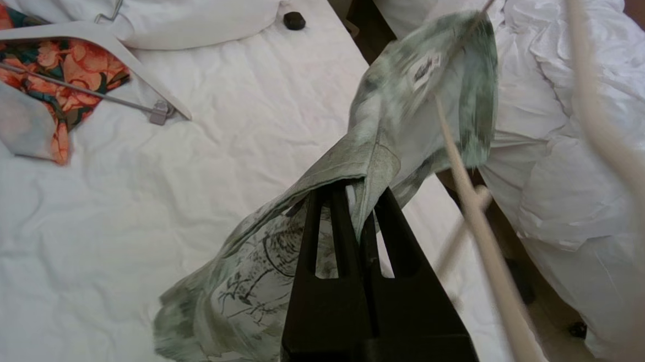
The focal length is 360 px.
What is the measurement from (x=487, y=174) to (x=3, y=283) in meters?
1.30

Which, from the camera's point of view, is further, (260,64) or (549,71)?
(549,71)

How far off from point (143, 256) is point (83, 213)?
4.83 inches

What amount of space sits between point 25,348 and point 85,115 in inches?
15.86

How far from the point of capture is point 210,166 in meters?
0.67

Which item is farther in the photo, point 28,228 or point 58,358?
point 28,228

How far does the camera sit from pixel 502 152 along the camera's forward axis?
1.16 meters

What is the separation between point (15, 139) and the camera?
1.909 ft

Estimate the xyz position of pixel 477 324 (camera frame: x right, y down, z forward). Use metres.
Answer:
(0.271, 0.253, 0.625)

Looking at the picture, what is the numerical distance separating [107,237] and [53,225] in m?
0.08

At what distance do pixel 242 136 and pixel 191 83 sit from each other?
0.582ft

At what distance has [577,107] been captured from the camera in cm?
97.2

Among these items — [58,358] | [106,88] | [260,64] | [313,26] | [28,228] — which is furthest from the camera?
[313,26]

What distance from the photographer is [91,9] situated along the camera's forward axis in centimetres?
68.6

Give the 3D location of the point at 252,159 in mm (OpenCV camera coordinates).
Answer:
(-138, -41, 701)

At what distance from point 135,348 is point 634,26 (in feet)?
5.86

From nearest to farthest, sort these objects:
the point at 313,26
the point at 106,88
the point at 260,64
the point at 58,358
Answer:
the point at 58,358
the point at 106,88
the point at 260,64
the point at 313,26

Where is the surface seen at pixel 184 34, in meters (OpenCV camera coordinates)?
(-0.304, -0.320, 0.780)

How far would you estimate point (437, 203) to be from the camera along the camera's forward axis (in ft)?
2.51

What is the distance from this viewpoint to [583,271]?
3.290 ft

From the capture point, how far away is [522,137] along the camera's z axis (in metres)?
1.07

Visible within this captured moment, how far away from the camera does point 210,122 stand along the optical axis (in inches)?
28.60
